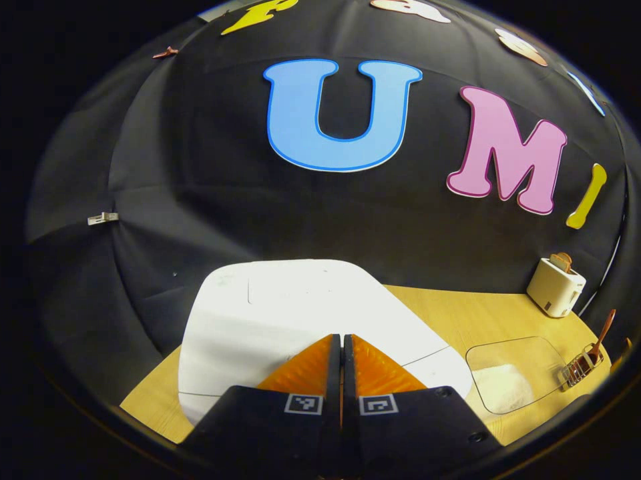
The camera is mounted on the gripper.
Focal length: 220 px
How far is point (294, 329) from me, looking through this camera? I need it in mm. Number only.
177
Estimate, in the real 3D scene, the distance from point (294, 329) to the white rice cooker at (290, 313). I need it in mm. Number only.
23
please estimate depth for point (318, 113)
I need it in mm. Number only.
364
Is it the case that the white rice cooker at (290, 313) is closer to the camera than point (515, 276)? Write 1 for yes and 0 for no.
1
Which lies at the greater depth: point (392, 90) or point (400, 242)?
point (400, 242)
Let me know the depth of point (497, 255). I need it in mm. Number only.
436
